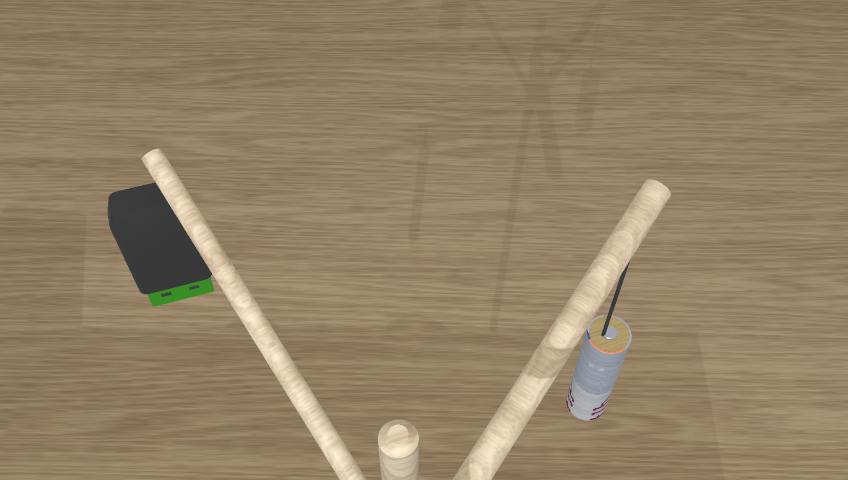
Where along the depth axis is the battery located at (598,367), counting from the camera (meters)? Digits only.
0.377
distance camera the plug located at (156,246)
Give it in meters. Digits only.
0.271
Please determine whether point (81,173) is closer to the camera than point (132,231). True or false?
False.
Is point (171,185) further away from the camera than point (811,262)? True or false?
False.
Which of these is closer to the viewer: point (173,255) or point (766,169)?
point (173,255)
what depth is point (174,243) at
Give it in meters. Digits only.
0.273
